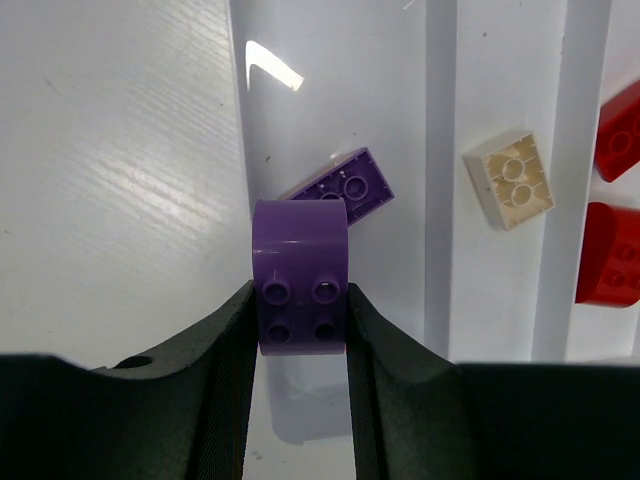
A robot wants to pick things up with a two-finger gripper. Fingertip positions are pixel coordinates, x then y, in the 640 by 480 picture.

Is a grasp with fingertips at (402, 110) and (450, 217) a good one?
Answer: No

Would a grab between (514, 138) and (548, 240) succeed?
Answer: No

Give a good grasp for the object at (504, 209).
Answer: [[489, 249], [521, 98]]

